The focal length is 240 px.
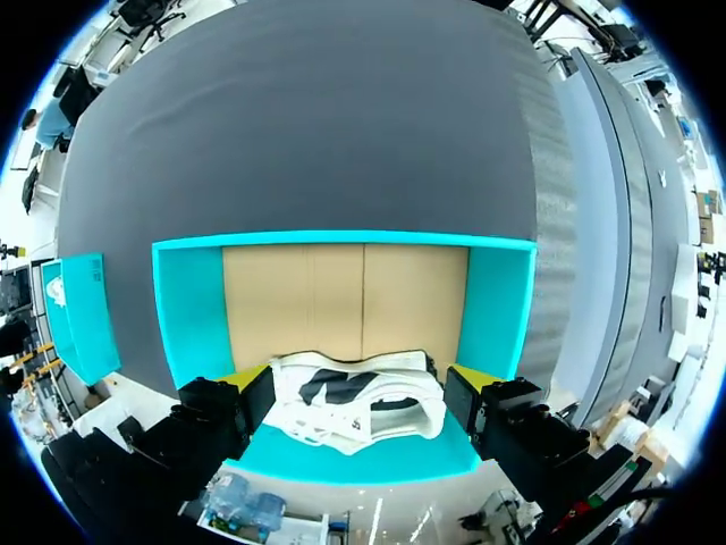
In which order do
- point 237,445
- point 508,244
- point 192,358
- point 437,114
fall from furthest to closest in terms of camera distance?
point 437,114 > point 192,358 > point 508,244 > point 237,445

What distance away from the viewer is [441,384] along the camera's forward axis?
33.3 centimetres

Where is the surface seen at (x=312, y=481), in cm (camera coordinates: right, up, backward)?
(-6.1, -25.7, -21.7)

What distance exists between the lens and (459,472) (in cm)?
21.8

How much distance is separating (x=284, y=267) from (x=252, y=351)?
143 millimetres

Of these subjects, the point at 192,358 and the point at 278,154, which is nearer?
the point at 192,358

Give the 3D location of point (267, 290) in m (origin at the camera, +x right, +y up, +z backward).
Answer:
(-0.131, -0.017, -0.318)

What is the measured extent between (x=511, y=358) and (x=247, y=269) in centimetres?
34.4

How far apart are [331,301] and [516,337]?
0.230 meters

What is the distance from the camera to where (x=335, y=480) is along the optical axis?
221 millimetres

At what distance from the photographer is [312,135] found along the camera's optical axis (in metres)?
0.290

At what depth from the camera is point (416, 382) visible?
0.260m

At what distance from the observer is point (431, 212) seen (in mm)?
305

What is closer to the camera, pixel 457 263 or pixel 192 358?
pixel 192 358

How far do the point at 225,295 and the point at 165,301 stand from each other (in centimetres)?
12.8

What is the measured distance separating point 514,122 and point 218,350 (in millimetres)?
597

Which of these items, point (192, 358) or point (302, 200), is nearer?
point (192, 358)

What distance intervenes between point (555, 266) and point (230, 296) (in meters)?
0.535

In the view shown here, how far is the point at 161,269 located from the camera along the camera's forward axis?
185mm

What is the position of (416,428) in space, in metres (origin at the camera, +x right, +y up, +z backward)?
(0.068, -0.181, -0.243)

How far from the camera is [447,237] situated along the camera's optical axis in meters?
0.174

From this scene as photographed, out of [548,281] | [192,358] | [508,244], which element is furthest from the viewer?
[548,281]

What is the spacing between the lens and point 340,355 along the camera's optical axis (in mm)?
330
